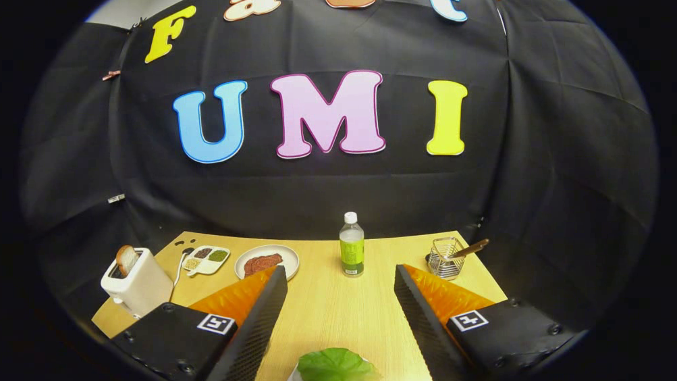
**Is point (177, 132) more remote from the camera than the wooden bench located at (326, 316)? Format: JSON**
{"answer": true}

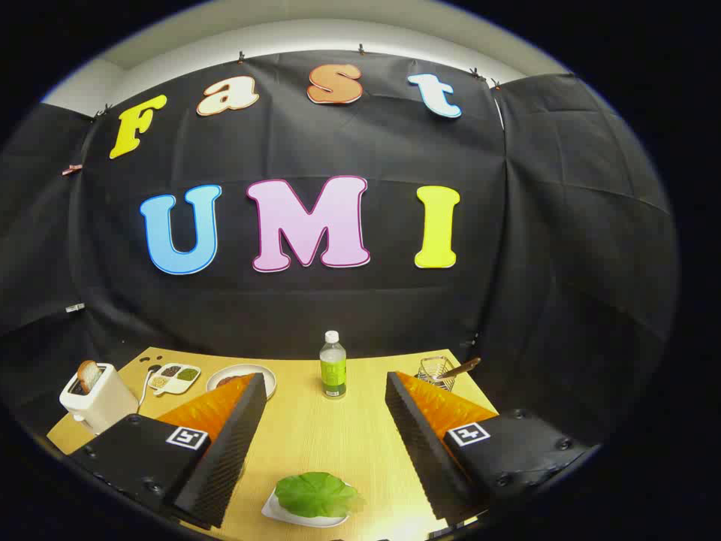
**Is the light wooden table located at (306, 431) more remote from the camera than the white divided dish located at (174, 377)? Format: JSON**
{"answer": false}

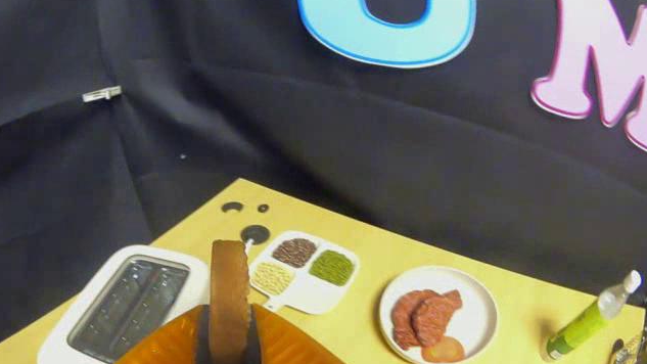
**Is the divided dish located at (309, 268) more remote from the camera than the toaster located at (127, 308)? Format: JSON**
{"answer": true}

